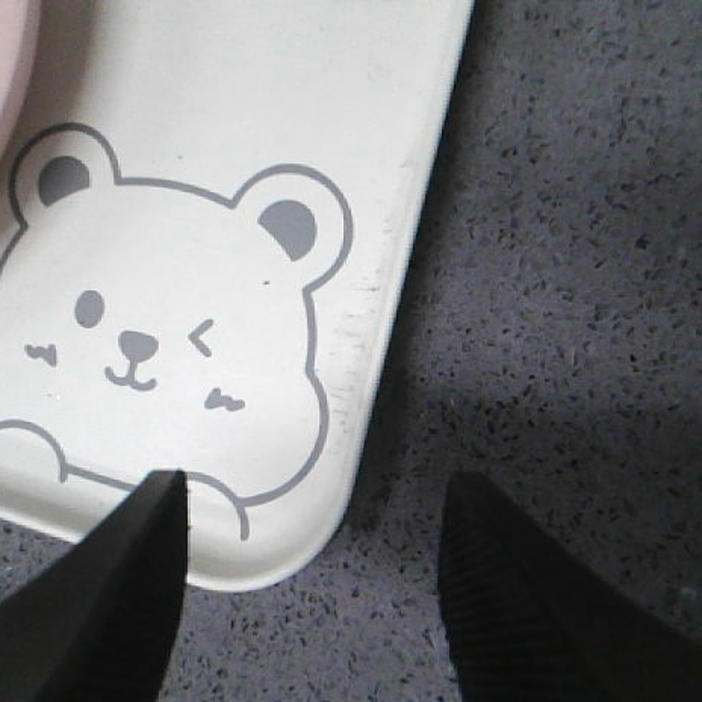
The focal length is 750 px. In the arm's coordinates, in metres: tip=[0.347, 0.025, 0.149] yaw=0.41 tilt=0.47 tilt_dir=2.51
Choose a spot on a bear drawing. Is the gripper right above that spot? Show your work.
Bear drawing: pixel (155, 348)
Going straight down, the gripper lands at: (383, 468)
Error right in the image: about -0.062 m
Error up in the image: about 0.029 m
Image right, in the arm's axes = (cos(yaw), sin(yaw)) = (cos(0.41), sin(0.41)) = (0.917, 0.399)
Image up, in the arm's axes = (-sin(yaw), cos(yaw)) = (-0.399, 0.917)
Move = error right * image right + error up * image up = -0.062 * (0.917, 0.399) + 0.029 * (-0.399, 0.917) = (-0.068, 0.002) m
New position = tip + move = (0.347, 0.025) + (-0.068, 0.002) = (0.279, 0.027) m
Distance to move = sqrt((-0.068)^2 + 0.002^2) = 0.068 m
Lined up (within 0.02 m)? 0.068 >= 0.02, so no
